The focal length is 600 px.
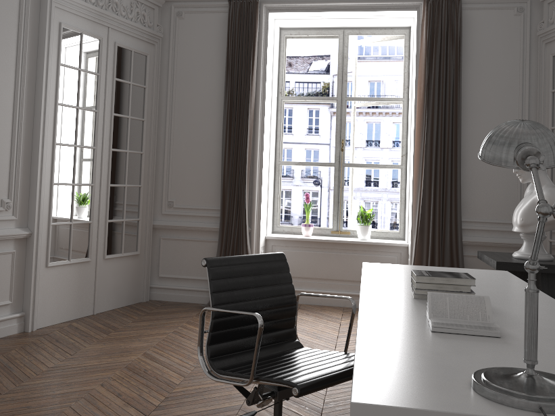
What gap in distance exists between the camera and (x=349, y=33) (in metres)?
6.52

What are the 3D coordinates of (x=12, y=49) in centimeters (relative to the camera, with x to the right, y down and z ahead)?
(-204, -122, 448)

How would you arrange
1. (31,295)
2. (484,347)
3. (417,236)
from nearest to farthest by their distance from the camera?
1. (484,347)
2. (31,295)
3. (417,236)

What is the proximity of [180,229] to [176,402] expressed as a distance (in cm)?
294

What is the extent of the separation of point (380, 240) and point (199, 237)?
76.0 inches

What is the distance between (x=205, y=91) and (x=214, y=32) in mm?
629

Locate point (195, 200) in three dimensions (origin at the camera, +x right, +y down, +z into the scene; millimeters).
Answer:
(-853, -82, 6171)

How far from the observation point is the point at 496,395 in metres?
1.44

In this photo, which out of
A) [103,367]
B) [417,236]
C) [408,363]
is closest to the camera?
[408,363]

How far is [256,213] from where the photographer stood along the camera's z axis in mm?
6047

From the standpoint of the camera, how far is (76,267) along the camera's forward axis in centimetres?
522

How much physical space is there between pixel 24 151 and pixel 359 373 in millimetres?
3875

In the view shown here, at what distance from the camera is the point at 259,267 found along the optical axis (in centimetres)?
265

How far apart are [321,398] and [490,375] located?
7.19ft

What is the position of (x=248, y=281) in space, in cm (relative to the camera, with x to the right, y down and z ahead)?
(-12, 31, 258)

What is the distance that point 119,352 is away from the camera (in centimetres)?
432

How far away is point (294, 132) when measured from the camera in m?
9.49

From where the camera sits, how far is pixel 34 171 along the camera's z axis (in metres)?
4.72

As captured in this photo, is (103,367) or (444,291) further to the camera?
(103,367)

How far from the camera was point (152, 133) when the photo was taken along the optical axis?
19.9ft

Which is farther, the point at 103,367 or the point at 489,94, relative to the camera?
the point at 489,94

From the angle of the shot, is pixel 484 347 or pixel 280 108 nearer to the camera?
pixel 484 347

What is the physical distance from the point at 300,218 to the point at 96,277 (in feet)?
15.0
